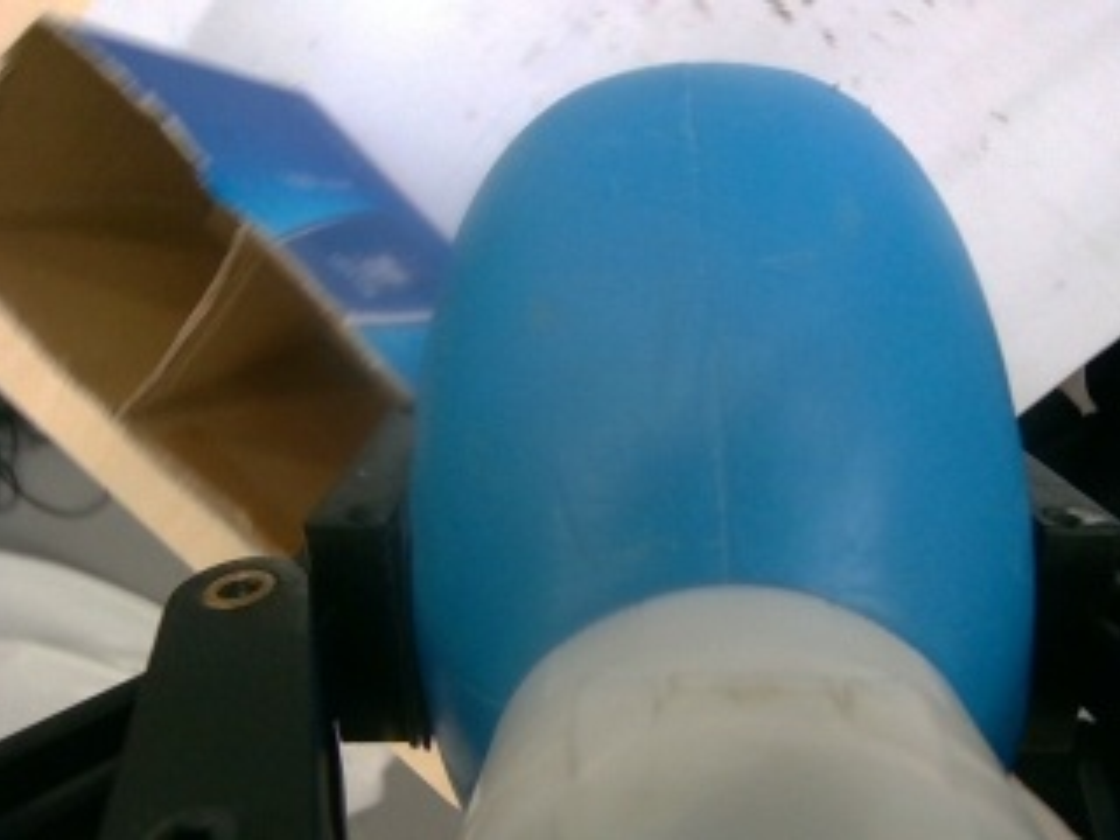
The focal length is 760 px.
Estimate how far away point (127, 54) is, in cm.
27.4
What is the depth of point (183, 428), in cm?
30.5
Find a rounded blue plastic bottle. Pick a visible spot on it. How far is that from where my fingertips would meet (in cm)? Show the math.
Where the fingertips would meet: pixel (667, 471), depth ≈ 11.4 cm
Rounded blue plastic bottle: pixel (719, 414), depth ≈ 6.8 cm
Ahead = object depth - fingertip depth = 6.8 - 11.4 = -4.6 cm
Right of the fingertips ≈ 0.1 cm
Down from the fingertips ≈ -0.8 cm
Straight-line distance = sqrt(ahead^2 + right^2 + down^2) = sqrt((-4.6)^2 + 0.1^2 + (-0.8)^2) = 4.7 cm
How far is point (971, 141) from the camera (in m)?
0.360
